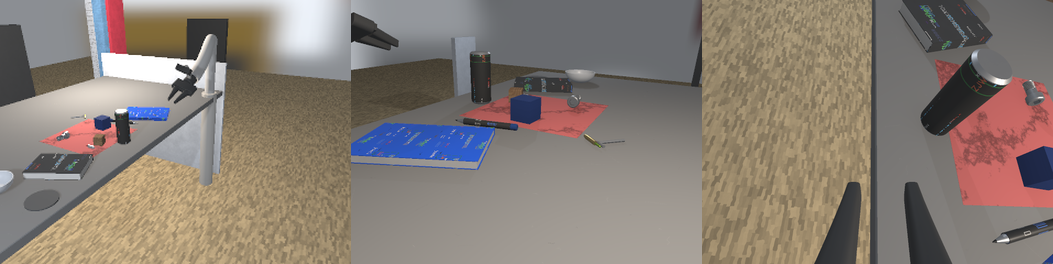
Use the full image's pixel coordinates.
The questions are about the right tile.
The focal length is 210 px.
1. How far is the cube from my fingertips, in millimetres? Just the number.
320
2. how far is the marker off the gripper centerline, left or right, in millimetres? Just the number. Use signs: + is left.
-197
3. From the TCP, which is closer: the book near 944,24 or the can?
can
